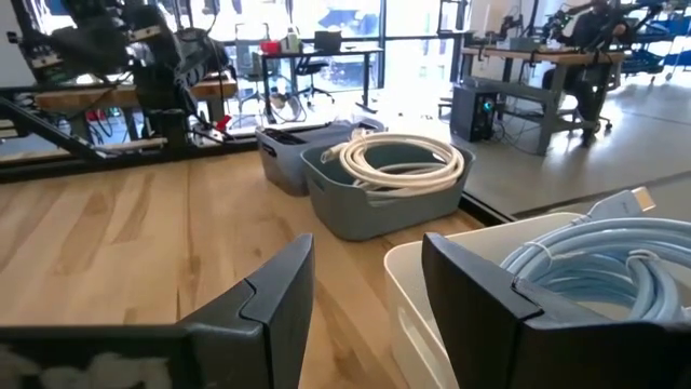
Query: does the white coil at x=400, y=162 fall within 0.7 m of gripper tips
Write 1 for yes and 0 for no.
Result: 1
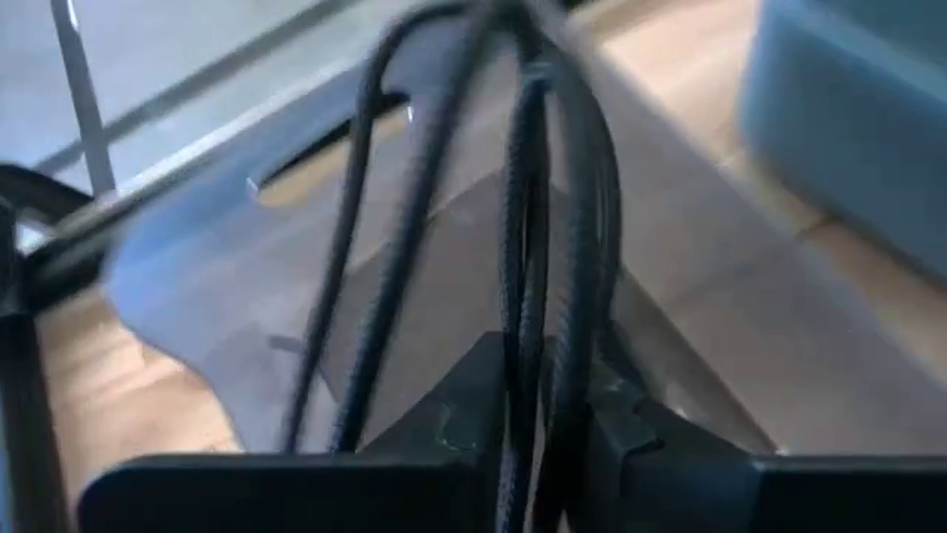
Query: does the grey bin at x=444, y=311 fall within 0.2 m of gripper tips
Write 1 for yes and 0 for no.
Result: 1
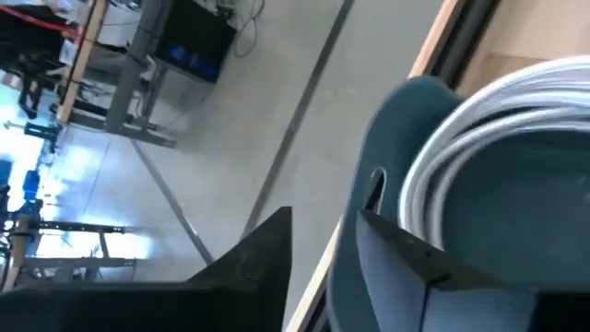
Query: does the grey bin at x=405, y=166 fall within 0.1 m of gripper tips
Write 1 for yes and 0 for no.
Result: 1
